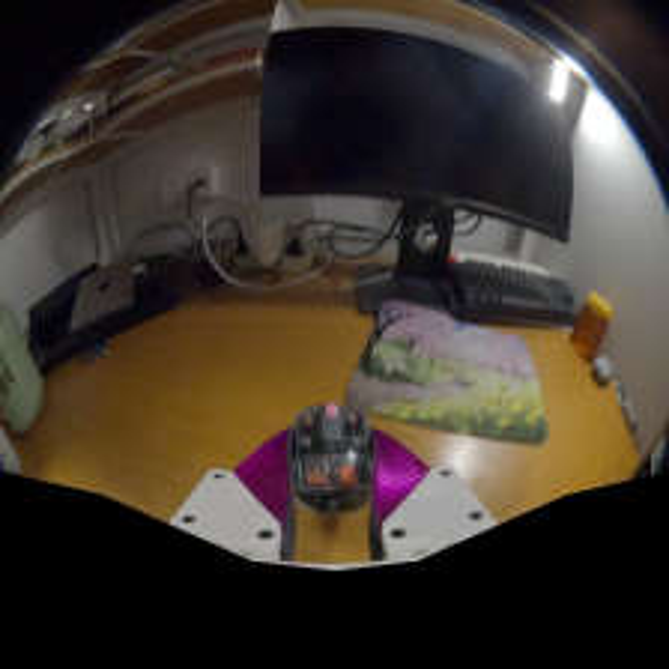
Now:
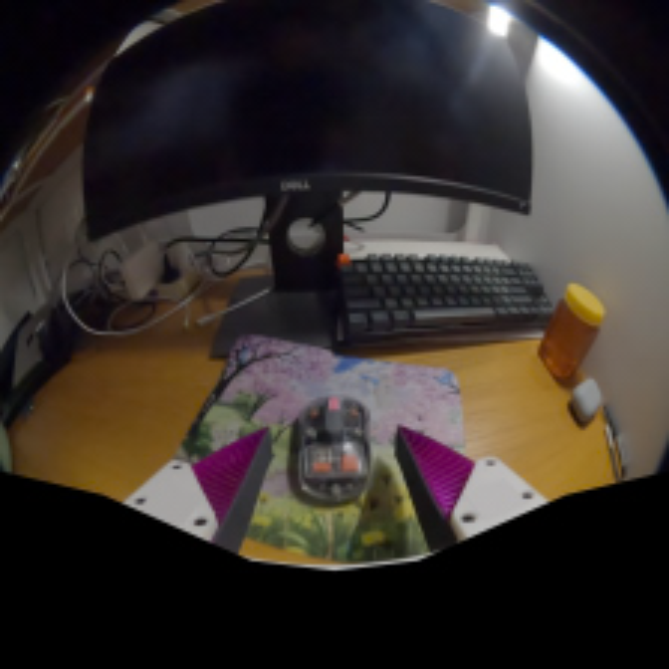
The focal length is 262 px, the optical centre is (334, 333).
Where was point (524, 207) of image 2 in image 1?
[564, 238]
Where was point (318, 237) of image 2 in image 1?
[435, 240]
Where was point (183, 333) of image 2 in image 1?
[321, 295]
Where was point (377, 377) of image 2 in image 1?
[482, 336]
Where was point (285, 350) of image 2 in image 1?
[421, 313]
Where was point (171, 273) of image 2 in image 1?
[298, 248]
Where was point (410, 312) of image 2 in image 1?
[499, 297]
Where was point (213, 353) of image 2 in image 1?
[361, 310]
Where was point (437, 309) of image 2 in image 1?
[513, 298]
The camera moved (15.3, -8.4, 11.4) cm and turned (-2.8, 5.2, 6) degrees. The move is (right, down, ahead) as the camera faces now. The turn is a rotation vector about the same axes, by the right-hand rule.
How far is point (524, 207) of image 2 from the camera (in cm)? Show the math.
In image 1: (564, 238)
Lens distortion: too large to triangulate
Depth ≈ 22.3 cm
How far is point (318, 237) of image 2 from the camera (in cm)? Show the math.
In image 1: (435, 240)
Lens distortion: too large to triangulate
Depth ≈ 34.9 cm
